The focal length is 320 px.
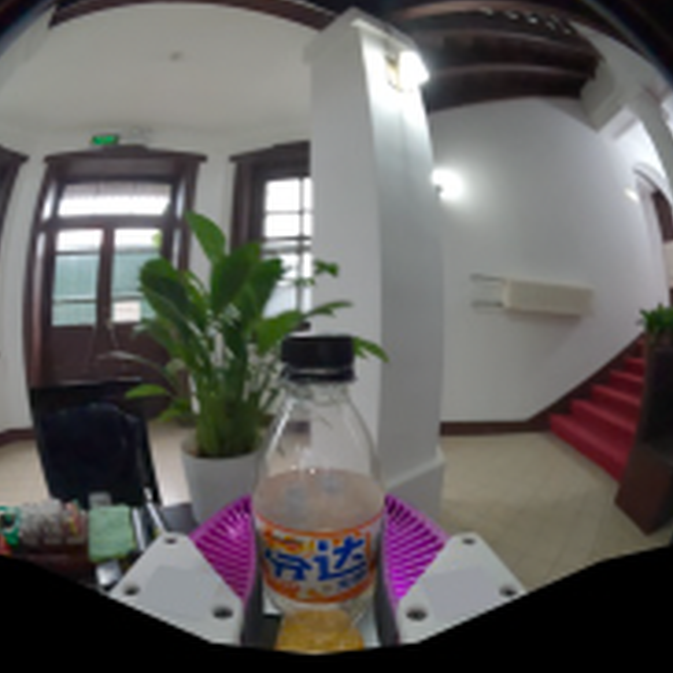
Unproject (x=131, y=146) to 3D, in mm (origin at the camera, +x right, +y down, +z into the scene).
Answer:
(-2198, -2182, 2529)

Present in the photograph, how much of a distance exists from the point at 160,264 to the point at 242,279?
0.569 feet

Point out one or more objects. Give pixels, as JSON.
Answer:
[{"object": "table", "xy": [57, 549]}]

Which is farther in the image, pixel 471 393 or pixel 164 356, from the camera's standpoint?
pixel 164 356

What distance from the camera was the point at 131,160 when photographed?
2.554 metres

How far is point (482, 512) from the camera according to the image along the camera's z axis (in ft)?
5.069

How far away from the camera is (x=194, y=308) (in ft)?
1.645

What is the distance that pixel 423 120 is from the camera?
51.68 inches

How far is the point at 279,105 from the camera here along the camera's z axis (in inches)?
104.27

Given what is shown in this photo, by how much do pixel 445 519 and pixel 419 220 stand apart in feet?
5.053

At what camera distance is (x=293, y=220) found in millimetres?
3430

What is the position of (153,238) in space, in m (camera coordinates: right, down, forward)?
(-2.090, -1.182, 3.192)

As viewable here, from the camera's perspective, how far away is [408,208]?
1218 millimetres

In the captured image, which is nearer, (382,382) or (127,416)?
(127,416)

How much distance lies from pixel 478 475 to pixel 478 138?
3319 millimetres

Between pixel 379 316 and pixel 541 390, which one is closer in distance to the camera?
pixel 379 316

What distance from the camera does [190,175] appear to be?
2971 mm

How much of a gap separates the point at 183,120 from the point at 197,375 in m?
3.571
